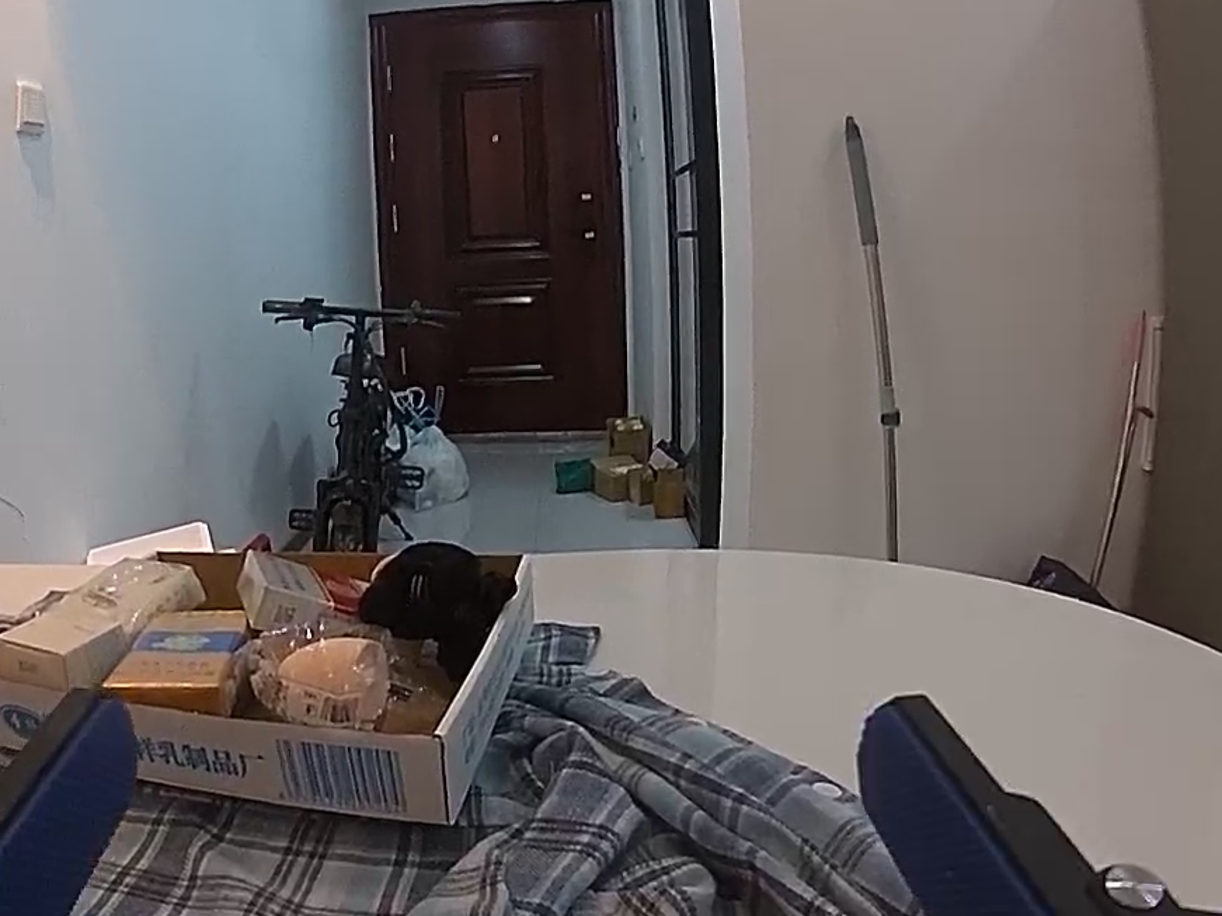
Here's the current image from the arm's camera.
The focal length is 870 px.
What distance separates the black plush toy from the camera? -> 39.5cm.
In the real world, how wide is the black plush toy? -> 6.0cm.
